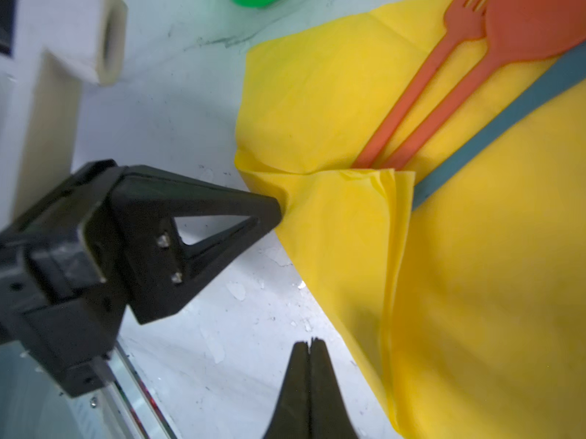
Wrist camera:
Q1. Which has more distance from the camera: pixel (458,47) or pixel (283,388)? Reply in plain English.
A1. The farther one is pixel (458,47).

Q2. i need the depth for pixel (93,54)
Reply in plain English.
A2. Around 9 centimetres.

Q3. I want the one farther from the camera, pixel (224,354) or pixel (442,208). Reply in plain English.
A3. Pixel (224,354) lies farther out.

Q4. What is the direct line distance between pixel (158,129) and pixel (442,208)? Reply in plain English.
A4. Just about 23 centimetres.

